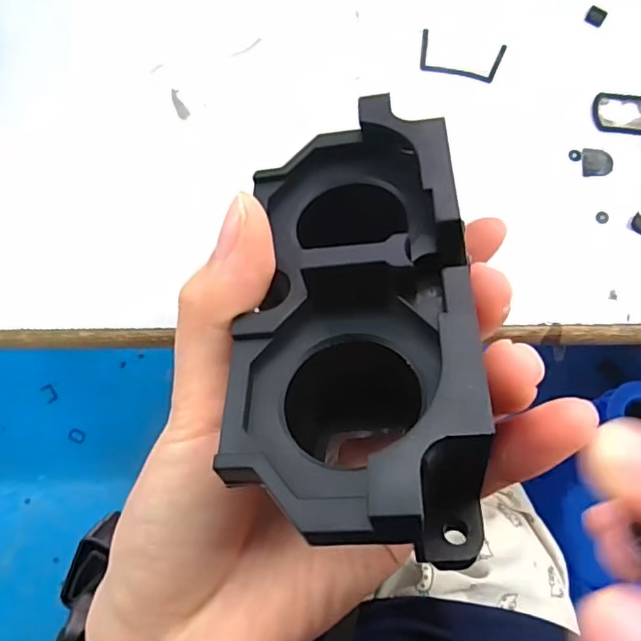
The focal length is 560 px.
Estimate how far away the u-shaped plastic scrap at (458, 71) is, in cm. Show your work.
Opposite edges: (420, 48), (500, 65)
True size ≈ 3.1 cm
Size in pixels = √((500 − 420)² + (65 − 48)²) = 82 px
Distance = focal length × true size ÷ size in pixels = 560 × 3.1 ÷ 82 = 21.2 cm
